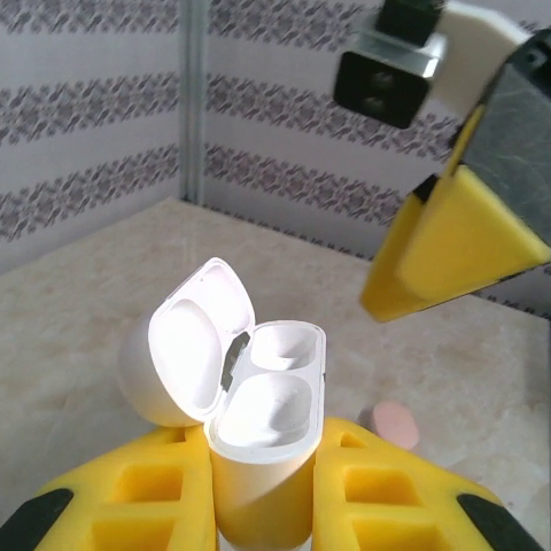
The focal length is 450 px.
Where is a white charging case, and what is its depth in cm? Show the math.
Position in the image: (198, 362)
Endpoints: (150, 316), (320, 434)
Span in the image = √((320 - 150)² + (434 - 316)²) = 207 px
Physical span ≈ 3.6 cm
Distance from the camera = focal length · physical span / span in the image = 450 · 3.6 / 207 = 7.8 cm
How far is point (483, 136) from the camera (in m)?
0.12
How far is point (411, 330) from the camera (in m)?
0.61
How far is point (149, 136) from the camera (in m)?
0.83
